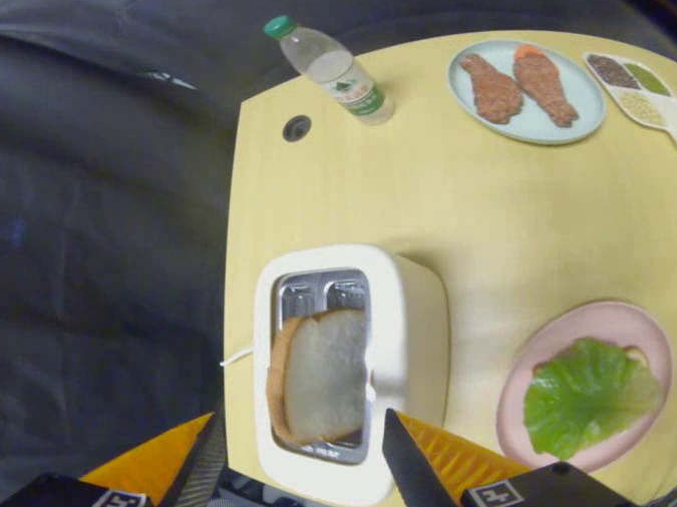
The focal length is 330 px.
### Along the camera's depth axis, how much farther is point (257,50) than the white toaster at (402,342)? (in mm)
356 mm

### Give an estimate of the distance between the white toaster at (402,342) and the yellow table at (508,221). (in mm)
226 mm

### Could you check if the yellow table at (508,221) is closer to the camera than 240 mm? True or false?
false

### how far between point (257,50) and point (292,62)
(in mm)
366 mm

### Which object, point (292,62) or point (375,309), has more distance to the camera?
point (292,62)

